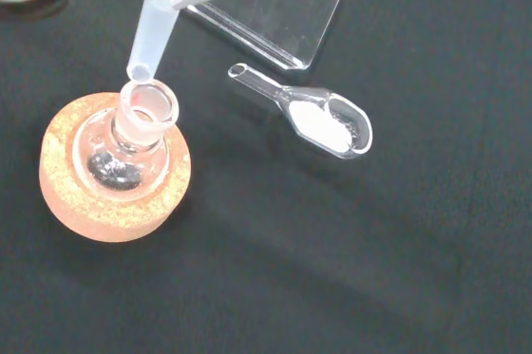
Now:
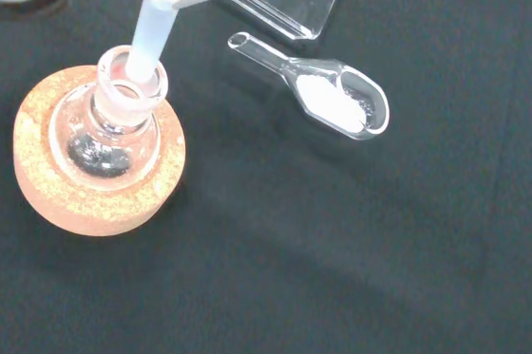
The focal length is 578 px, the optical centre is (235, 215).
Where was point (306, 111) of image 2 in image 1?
[298, 133]
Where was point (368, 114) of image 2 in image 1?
[353, 136]
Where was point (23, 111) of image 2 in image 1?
[49, 132]
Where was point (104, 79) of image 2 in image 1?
[125, 105]
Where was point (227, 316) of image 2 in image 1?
[227, 315]
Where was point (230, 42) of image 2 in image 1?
[230, 72]
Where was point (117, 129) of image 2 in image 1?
[132, 148]
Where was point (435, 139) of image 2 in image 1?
[415, 158]
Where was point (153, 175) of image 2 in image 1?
[162, 188]
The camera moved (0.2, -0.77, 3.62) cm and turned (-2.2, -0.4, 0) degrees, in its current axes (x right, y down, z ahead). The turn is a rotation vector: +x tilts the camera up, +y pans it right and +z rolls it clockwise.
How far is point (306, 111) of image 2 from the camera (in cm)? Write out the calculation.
In image 1: (298, 133)
Lens distortion: small
Corrected for the turn = (298, 133) rotated by (2.2, 0.4, 0) degrees = (302, 110)
Disparity in x = 302 - 306 = -4 px, too small to triangulate
Estimated depth ≈ 34.9 cm
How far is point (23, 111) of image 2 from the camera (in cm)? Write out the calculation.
In image 1: (49, 132)
Lens distortion: small
Corrected for the turn = (49, 132) rotated by (2.2, 0.4, 0) degrees = (52, 109)
Disparity in x = 52 - 23 = 29 px
Pixels from centre = 52 - 235 = -183 px
Depth = (focal length * move right - pixels from centre * move ahead) / disparity = (578 * 0.2 - (-183) * 3.62) / 29 = (115.6 - (-662.46)) / 29 = 778.06 / 29 = 26.8 cm
